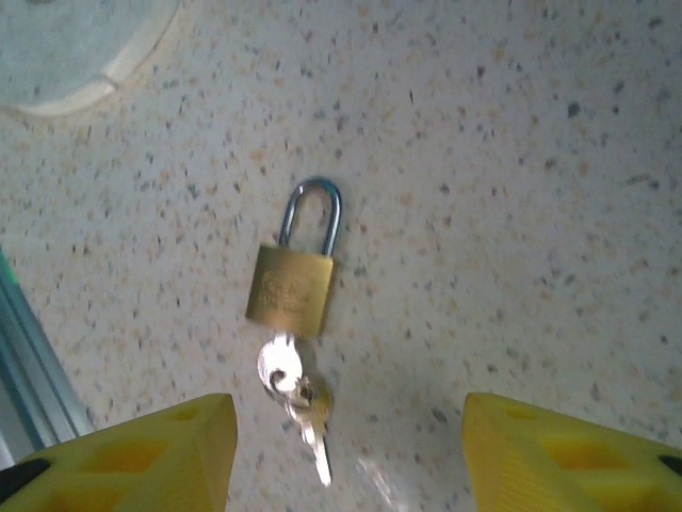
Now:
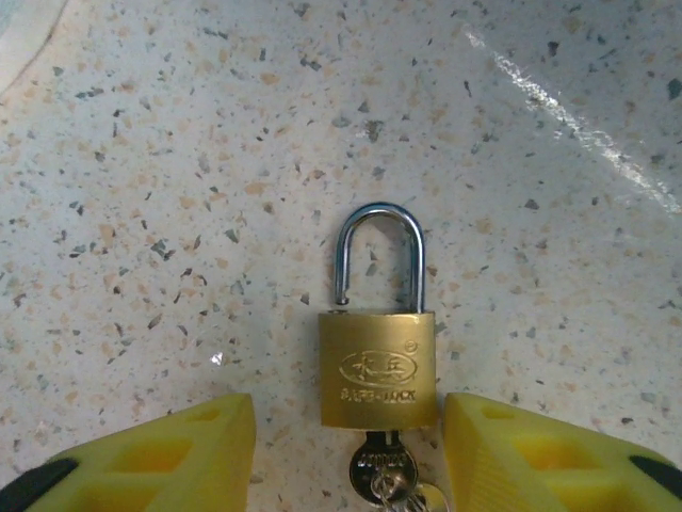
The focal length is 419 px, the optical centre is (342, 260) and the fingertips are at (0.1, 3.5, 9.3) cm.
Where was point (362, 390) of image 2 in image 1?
[272, 299]
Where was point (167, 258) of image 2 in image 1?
[195, 196]
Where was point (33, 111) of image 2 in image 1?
[137, 93]
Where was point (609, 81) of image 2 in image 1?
[520, 100]
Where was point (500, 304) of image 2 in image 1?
[408, 260]
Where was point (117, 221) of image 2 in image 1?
[171, 169]
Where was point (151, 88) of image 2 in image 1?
[206, 83]
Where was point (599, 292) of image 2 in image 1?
[486, 262]
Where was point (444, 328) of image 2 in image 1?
[364, 271]
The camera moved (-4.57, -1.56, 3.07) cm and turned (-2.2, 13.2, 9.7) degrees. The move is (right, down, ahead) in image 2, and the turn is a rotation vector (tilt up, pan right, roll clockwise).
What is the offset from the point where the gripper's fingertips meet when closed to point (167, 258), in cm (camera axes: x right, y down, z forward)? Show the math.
Match in image 1: (195, 196)
Lens distortion: small
Corrected for the turn = (195, 196) rotated by (2.2, -13.2, -9.7) degrees = (62, 209)
Shift in x = 62 - 167 = -105 px
Pixels from centre = 62 - 342 = -280 px
Depth = (focal length * move right - pixels from centre * move ahead) / shift = (419 * (-4.57) - (-280) * 3.07) / (-105) = (-1914.83 - (-859.6)) / (-105) = -1055.23 / (-105) = 10.0 cm
Right of the camera = (x - centre x) * depth / focal length = (167 - 342) * 10.0 / 419 = -4.2 cm
Down from the camera = (y - centre y) * depth / focal length = (258 - 260) * 10.0 / 419 = 0.0 cm
Offset = (right, down, depth) - fingertips = (-4.2, 0.0, 10.0) - (0.1, 3.5, 9.3) = (-4.3, -3.5, 0.7) cm
Between the fingers? no
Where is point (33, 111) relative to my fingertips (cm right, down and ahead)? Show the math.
Match in image 1: (137, 93)
Lens distortion: small
Corrected for the turn = (137, 93) rotated by (2.2, -13.2, -9.7) degrees = (-39, 97)
Shift in x = -39 - 33 = -72 px
Pixels from centre = -39 - 342 = -381 px
Depth = (focal length * move right - pixels from centre * move ahead) / shift = (419 * (-4.57) - (-381) * 3.07) / (-72) = (-1914.83 - (-1169.67)) / (-72) = -745.16 / (-72) = 10.3 cm
Right of the camera = (x - centre x) * depth / focal length = (33 - 342) * 10.3 / 419 = -7.6 cm
Down from the camera = (y - centre y) * depth / focal length = (111 - 260) * 10.3 / 419 = -3.7 cm
Offset = (right, down, depth) - fingertips = (-7.6, -3.7, 10.3) - (0.1, 3.5, 9.3) = (-7.7, -7.2, 1.0) cm
Between the fingers? no
